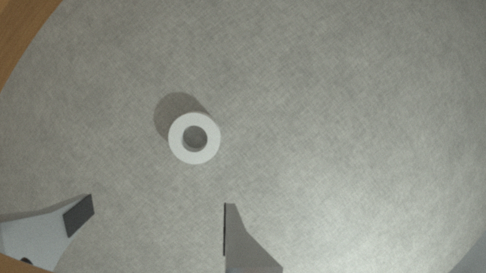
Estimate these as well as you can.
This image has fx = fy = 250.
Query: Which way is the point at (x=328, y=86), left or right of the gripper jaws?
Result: Right for the point at (x=328, y=86).
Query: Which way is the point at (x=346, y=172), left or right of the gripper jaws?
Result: Right for the point at (x=346, y=172).
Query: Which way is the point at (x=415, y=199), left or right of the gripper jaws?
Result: Right for the point at (x=415, y=199).
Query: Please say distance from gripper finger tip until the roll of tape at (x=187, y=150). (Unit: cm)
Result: approx 16.6 centimetres
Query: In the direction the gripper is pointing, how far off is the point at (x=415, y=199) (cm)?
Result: 19.1 centimetres.
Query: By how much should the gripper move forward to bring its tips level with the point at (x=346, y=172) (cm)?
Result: Around 18.8 centimetres to go.
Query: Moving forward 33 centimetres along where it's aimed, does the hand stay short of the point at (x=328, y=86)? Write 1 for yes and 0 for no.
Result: 0
